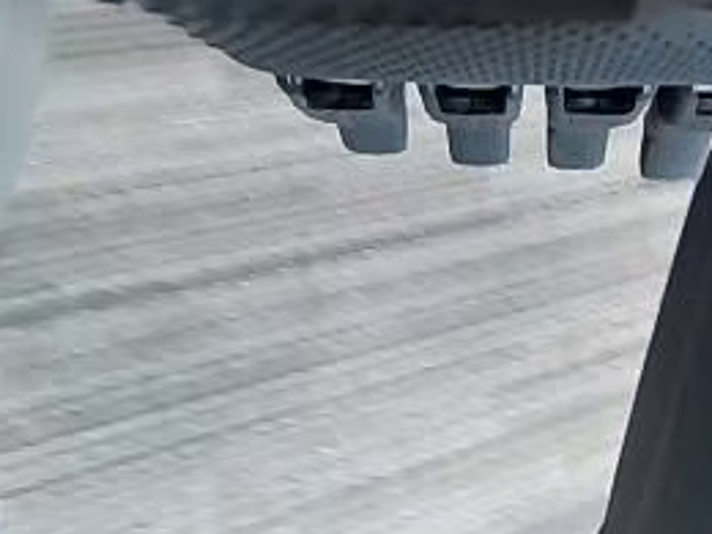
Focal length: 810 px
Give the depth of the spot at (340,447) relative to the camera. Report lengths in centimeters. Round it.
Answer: 64 centimeters
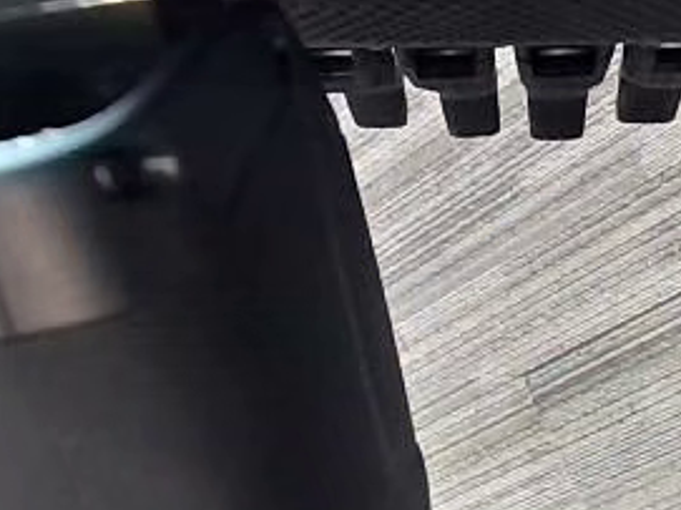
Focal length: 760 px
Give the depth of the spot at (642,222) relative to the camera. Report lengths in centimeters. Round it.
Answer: 59 centimeters
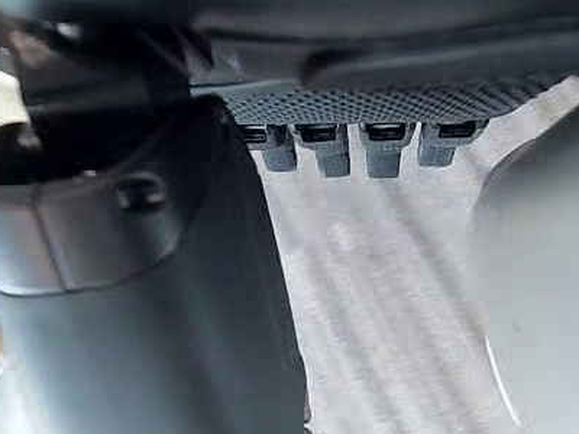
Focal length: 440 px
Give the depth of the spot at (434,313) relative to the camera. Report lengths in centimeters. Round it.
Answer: 62 centimeters
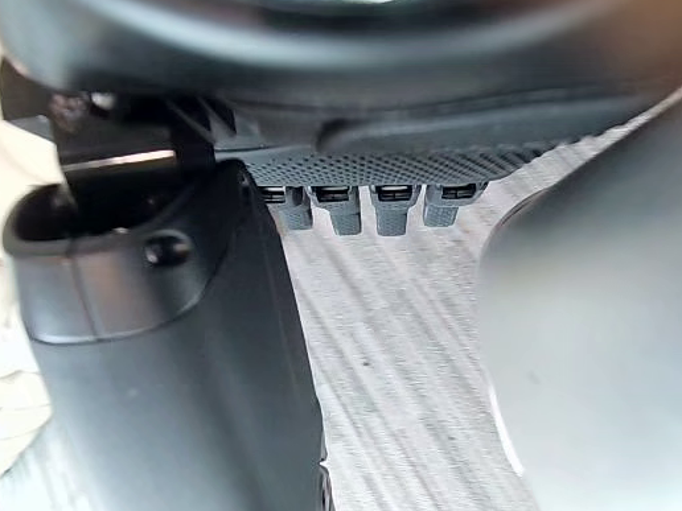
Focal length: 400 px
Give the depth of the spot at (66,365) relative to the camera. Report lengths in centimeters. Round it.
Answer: 4 centimeters
